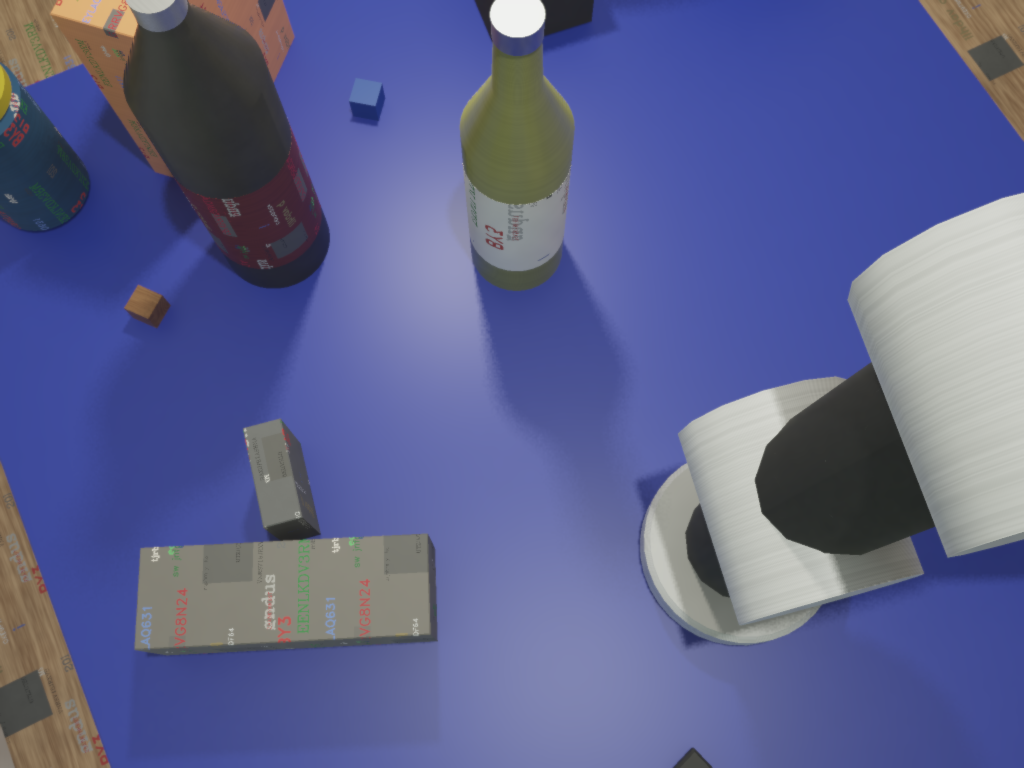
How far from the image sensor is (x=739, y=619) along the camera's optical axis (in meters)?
0.579

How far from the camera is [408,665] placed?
0.751 metres

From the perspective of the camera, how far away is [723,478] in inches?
22.69

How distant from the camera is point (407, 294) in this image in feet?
2.757

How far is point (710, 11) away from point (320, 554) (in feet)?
1.936

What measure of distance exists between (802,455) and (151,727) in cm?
51.0

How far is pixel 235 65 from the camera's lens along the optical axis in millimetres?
611

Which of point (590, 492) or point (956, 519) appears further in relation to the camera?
point (590, 492)

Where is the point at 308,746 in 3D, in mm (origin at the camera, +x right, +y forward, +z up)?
(-146, 734, -259)

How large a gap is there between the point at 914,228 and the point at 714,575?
1.199 ft

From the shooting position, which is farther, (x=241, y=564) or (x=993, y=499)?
(x=241, y=564)

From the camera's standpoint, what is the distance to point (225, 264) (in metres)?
0.849

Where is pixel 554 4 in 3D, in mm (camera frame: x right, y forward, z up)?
(36, 877, 324)

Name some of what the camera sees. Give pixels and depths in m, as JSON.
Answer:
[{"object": "bottle", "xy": [225, 140], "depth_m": 0.632}, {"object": "block", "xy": [367, 99], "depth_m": 0.870}]

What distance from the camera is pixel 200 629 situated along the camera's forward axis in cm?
69.1

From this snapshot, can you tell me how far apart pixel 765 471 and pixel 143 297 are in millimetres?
518

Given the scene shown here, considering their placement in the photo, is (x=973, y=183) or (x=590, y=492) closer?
(x=590, y=492)

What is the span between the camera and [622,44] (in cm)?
91.3
